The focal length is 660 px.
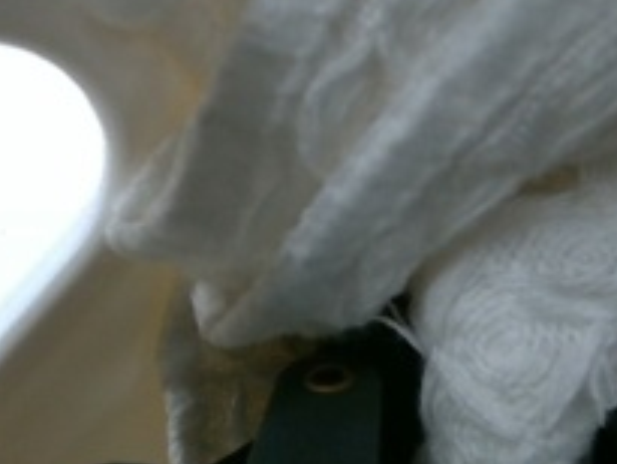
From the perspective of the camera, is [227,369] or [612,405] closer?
[612,405]

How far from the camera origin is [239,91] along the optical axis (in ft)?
0.231

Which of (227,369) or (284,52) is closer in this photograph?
(284,52)

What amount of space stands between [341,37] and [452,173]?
0.017 meters

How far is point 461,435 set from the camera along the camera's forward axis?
2.68 inches

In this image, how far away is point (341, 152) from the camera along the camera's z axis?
0.069 meters

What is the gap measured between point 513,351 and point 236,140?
37 mm

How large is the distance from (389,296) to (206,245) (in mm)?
23

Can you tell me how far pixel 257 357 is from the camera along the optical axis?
0.302 ft

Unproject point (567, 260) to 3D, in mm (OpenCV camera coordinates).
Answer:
(27, 3, 65)

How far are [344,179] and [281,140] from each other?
0.010m

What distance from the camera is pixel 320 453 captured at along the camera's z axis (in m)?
0.064

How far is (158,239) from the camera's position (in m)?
0.083

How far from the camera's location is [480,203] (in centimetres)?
6.7

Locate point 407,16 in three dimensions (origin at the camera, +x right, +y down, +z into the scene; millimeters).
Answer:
(10, -20, 61)

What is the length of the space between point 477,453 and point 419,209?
26 mm

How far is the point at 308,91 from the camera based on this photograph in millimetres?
68

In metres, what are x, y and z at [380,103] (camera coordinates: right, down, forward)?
(0.007, -0.013, 0.066)

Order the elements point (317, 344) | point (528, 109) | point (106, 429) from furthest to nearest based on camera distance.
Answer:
point (106, 429)
point (317, 344)
point (528, 109)

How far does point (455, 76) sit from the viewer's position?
0.059m

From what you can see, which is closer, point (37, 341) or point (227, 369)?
point (227, 369)

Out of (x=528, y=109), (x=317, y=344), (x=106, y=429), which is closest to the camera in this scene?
(x=528, y=109)
